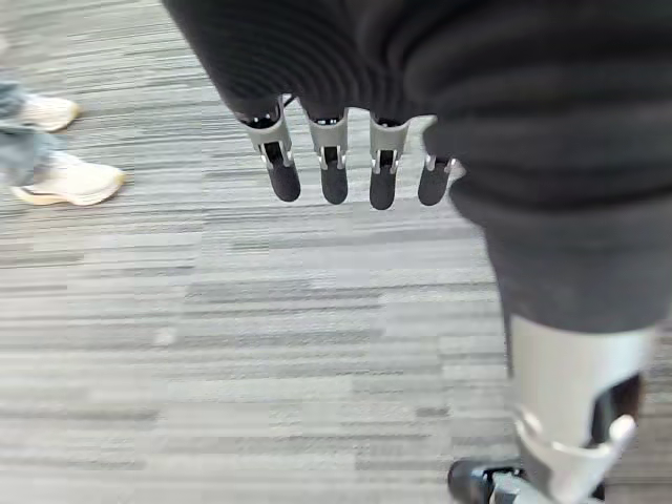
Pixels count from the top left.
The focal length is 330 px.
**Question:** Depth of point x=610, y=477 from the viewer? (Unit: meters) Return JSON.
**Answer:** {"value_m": 0.389}

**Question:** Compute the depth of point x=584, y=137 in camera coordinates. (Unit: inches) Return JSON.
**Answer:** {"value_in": 1.9}

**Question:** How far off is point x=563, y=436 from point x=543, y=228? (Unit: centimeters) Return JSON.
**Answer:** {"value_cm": 5.9}

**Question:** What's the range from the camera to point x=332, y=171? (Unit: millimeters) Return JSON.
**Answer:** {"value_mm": 167}

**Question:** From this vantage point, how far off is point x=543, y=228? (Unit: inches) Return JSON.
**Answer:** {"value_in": 2.3}

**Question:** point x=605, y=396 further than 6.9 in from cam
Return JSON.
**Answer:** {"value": false}

